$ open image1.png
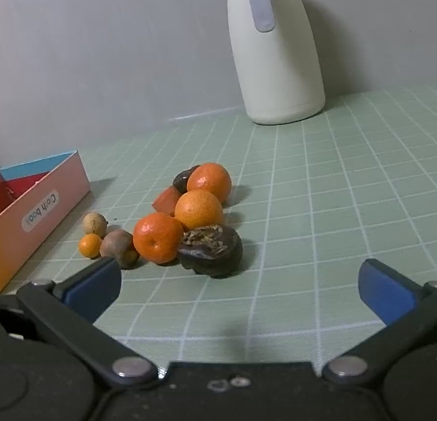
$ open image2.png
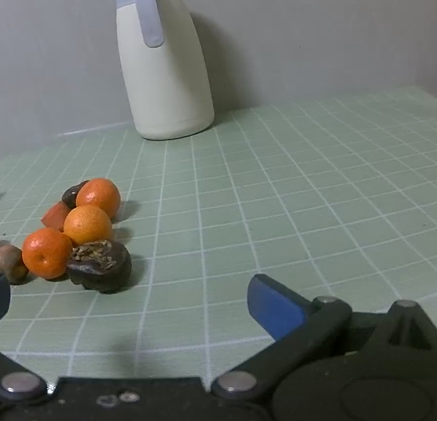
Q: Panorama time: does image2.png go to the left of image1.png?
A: no
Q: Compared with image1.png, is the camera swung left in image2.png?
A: no
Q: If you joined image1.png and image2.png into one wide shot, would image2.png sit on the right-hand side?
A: yes
